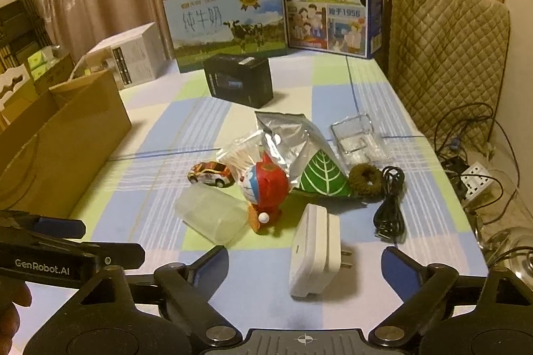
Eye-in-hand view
Is this statement true or false: the black box @ (236, 78) is smaller than the toy car @ (212, 173) in real life? -> False
After exchanging the two side halves of this picture, would the left half contain the cardboard box @ (88, 116)? -> No
Could the robot's hand less easily wrap fully around the black box @ (236, 78) than around the toy car @ (212, 173)? -> Yes
